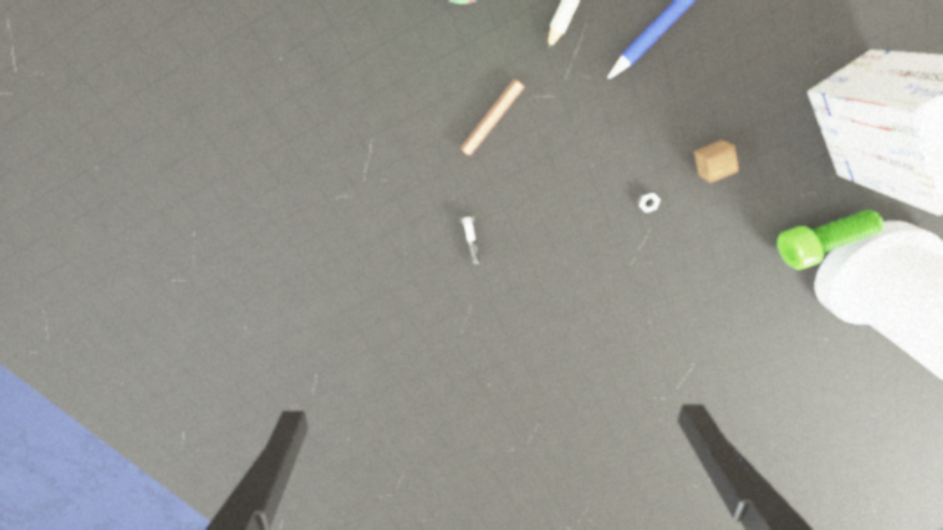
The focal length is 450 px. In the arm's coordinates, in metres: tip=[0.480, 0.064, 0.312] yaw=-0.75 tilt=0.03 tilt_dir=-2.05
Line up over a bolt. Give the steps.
Bolt: pixel (470, 236)
Going straight down, the gripper lands at: (468, 171)
Error right in the picture ≈ 0.001 m
Error up in the picture ≈ -0.050 m
Picture right, in the arm's axes = (cos(yaw), sin(yaw)) = (cos(-0.75), sin(-0.75)) = (0.732, -0.682)
Picture up, in the arm's axes = (-sin(yaw), cos(yaw)) = (0.682, 0.732)
Move = error right * picture right + error up * picture up = 0.001 * (0.732, -0.682) + (-0.050) * (0.682, 0.732) = (-0.033, -0.037) m
New position = tip + move = (0.480, 0.064) + (-0.033, -0.037) = (0.447, 0.027) m
Length of the move = sqrt((-0.033)^2 + (-0.037)^2) = 0.050 m
Lined up before the move (within 0.02 m)? 0.050 >= 0.02, so no
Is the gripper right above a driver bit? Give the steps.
Driver bit: pixel (492, 117)
Going straight down, the gripper lands at: (468, 171)
Error right in the picture ≈ 0.016 m
Error up in the picture ≈ 0.040 m
Picture right, in the arm's axes = (cos(yaw), sin(yaw)) = (cos(-0.75), sin(-0.75)) = (0.732, -0.682)
Picture up, in the arm's axes = (-sin(yaw), cos(yaw)) = (0.682, 0.732)
Move = error right * picture right + error up * picture up = 0.016 * (0.732, -0.682) + 0.040 * (0.682, 0.732) = (0.039, 0.018) m
New position = tip + move = (0.480, 0.064) + (0.039, 0.018) = (0.519, 0.082) m
Length of the move = sqrt(0.039^2 + 0.018^2) = 0.043 m
Lined up (within 0.02 m)? 0.043 >= 0.02, so no
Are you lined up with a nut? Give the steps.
Nut: pixel (650, 205)
Going straight down, the gripper lands at: (468, 171)
Error right in the picture ≈ 0.141 m
Error up in the picture ≈ -0.026 m
Picture right, in the arm's axes = (cos(yaw), sin(yaw)) = (cos(-0.75), sin(-0.75)) = (0.732, -0.682)
Picture up, in the arm's axes = (-sin(yaw), cos(yaw)) = (0.682, 0.732)
Move = error right * picture right + error up * picture up = 0.141 * (0.732, -0.682) + (-0.026) * (0.682, 0.732) = (0.085, -0.115) m
New position = tip + move = (0.480, 0.064) + (0.085, -0.115) = (0.565, -0.051) m
Length of the move = sqrt(0.085^2 + (-0.115)^2) = 0.143 m
Lined up (within 0.02 m)? 0.143 >= 0.02, so no
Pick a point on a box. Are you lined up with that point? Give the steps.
Box: pixel (887, 124)
Going straight down, the gripper lands at: (468, 171)
Error right in the picture ≈ 0.244 m
Error up in the picture ≈ 0.047 m
Picture right, in the arm's axes = (cos(yaw), sin(yaw)) = (cos(-0.75), sin(-0.75)) = (0.732, -0.682)
Picture up, in the arm's axes = (-sin(yaw), cos(yaw)) = (0.682, 0.732)
Move = error right * picture right + error up * picture up = 0.244 * (0.732, -0.682) + 0.047 * (0.682, 0.732) = (0.211, -0.132) m
New position = tip + move = (0.480, 0.064) + (0.211, -0.132) = (0.691, -0.068) m
Length of the move = sqrt(0.211^2 + (-0.132)^2) = 0.249 m
Lined up (within 0.02 m)? 0.249 >= 0.02, so no
